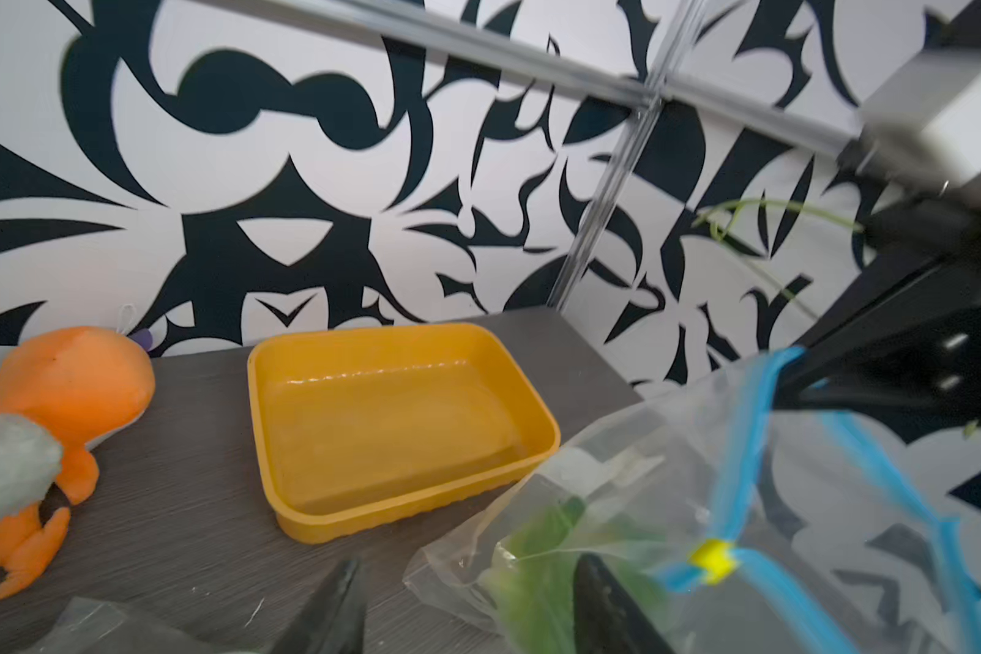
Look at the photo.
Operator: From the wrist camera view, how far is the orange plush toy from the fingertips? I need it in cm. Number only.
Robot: 43.8
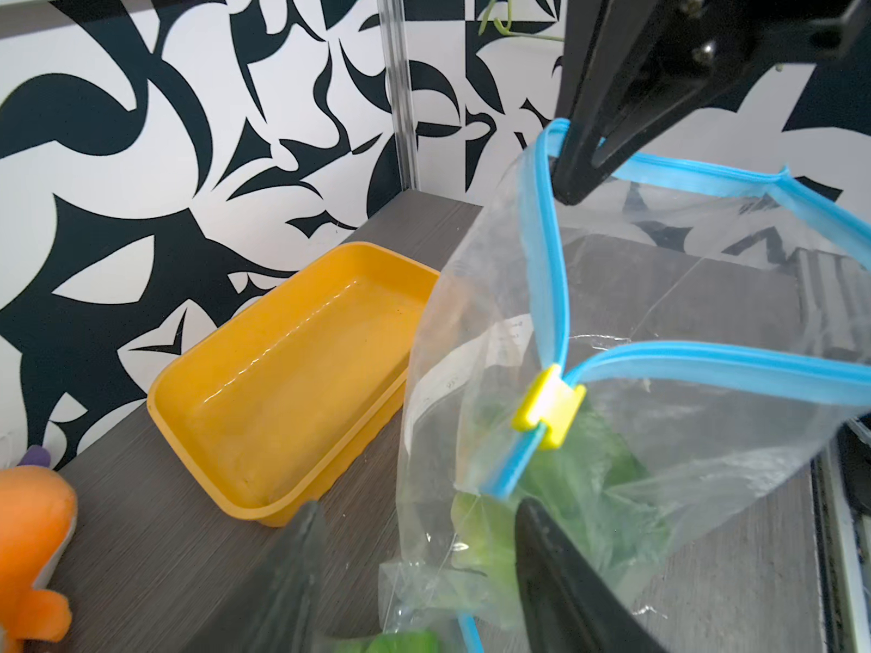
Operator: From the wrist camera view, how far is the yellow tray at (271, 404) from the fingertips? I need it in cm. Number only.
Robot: 40.8
